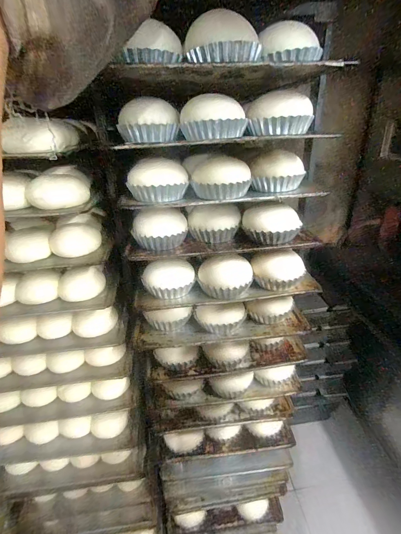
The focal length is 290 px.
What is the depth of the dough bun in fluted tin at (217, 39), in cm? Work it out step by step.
Edge pixels: (183, 45), (261, 45)
True size ≈ 9.5 cm
Size in the image = 261 − 183 = 78 px
Depth = focal length × true size / size in the image = 290 × 9.5 / 78 = 35.3 cm
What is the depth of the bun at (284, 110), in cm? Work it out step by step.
Edge pixels: (245, 112), (313, 112)
True size ≈ 9.9 cm
Size in the image = 313 − 245 = 68 px
Depth = focal length × true size / size in the image = 290 × 9.9 / 68 = 42.2 cm
